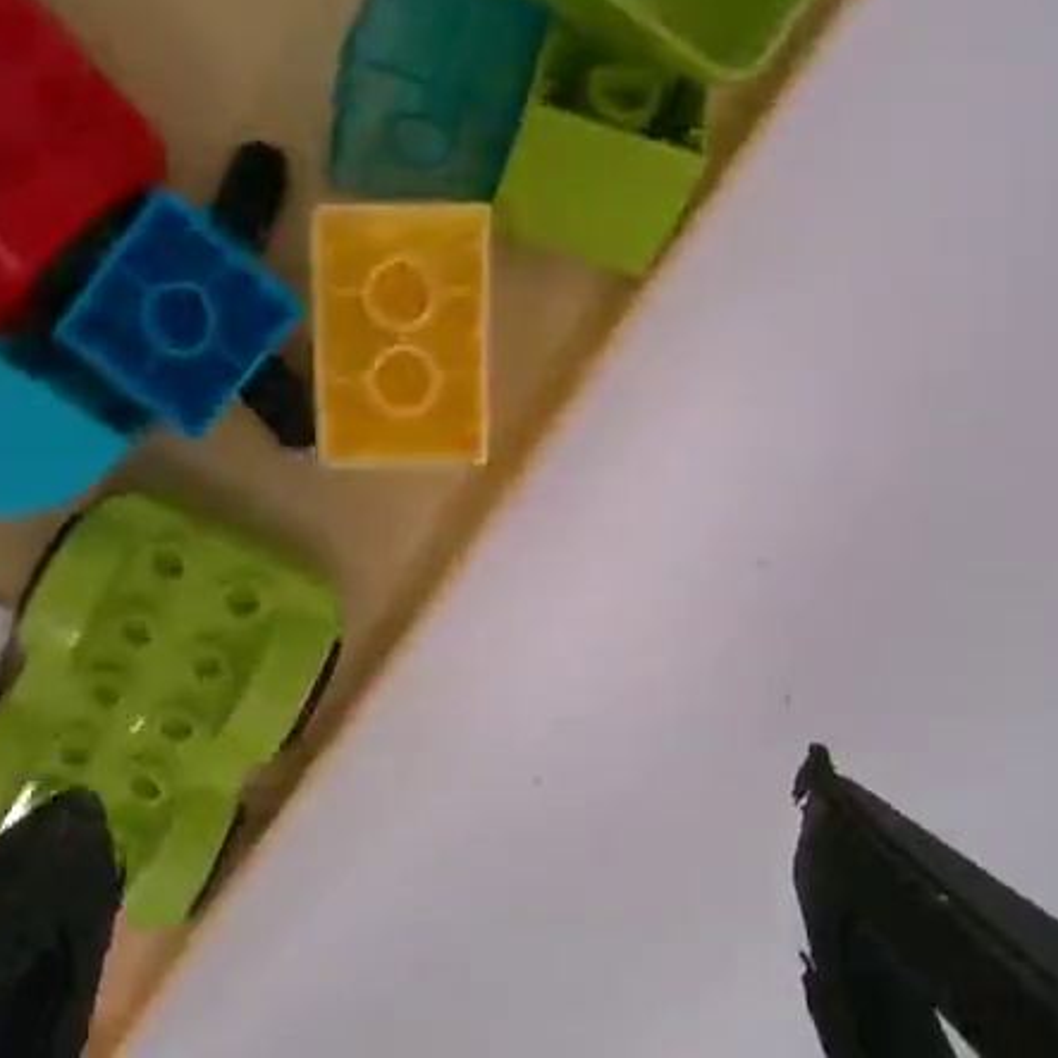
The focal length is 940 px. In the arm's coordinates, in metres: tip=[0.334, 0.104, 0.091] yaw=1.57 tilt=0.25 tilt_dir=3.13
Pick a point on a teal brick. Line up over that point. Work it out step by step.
Teal brick: at (433, 82)
Where the gripper would land: (453, 544)
Error right in the picture ≈ -0.003 m
Error up in the picture ≈ 0.092 m
Picture right, in the arm's axes = (cos(yaw), sin(yaw)) = (cos(1.57), sin(1.57)) = (0.001, 1.000)
Picture up, in the arm's axes = (-sin(yaw), cos(yaw)) = (-1.000, 0.001)
Move = error right * picture right + error up * picture up = -0.003 * (0.001, 1.000) + 0.092 * (-1.000, 0.001) = (-0.092, -0.003) m
Target = tip + move = (0.334, 0.104) + (-0.092, -0.003) = (0.242, 0.101) m
Length of the move = sqrt((-0.092)^2 + (-0.003)^2) = 0.092 m
Lined up already (within 0.02 m)? 0.092 >= 0.02, so no
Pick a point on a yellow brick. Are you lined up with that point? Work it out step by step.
Yellow brick: at (402, 337)
Where the gripper would land: (453, 544)
Error right in the picture ≈ -0.009 m
Error up in the picture ≈ 0.046 m
Picture right, in the arm's axes = (cos(yaw), sin(yaw)) = (cos(1.57), sin(1.57)) = (0.001, 1.000)
Picture up, in the arm's axes = (-sin(yaw), cos(yaw)) = (-1.000, 0.001)
Move = error right * picture right + error up * picture up = -0.009 * (0.001, 1.000) + 0.046 * (-1.000, 0.001) = (-0.046, -0.009) m
Target = tip + move = (0.334, 0.104) + (-0.046, -0.009) = (0.288, 0.095) m
Length of the move = sqrt((-0.046)^2 + (-0.009)^2) = 0.047 m
Lined up (within 0.02 m)? 0.047 >= 0.02, so no
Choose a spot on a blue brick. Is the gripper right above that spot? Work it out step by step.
Blue brick: at (180, 314)
Where the gripper would land: (453, 544)
Error right in the picture ≈ -0.050 m
Error up in the picture ≈ 0.051 m
Picture right, in the arm's axes = (cos(yaw), sin(yaw)) = (cos(1.57), sin(1.57)) = (0.001, 1.000)
Picture up, in the arm's axes = (-sin(yaw), cos(yaw)) = (-1.000, 0.001)
Move = error right * picture right + error up * picture up = -0.050 * (0.001, 1.000) + 0.051 * (-1.000, 0.001) = (-0.051, -0.050) m
Target = tip + move = (0.334, 0.104) + (-0.051, -0.050) = (0.283, 0.054) m
Length of the move = sqrt((-0.051)^2 + (-0.050)^2) = 0.071 m
Lined up (within 0.02 m)? 0.071 >= 0.02, so no
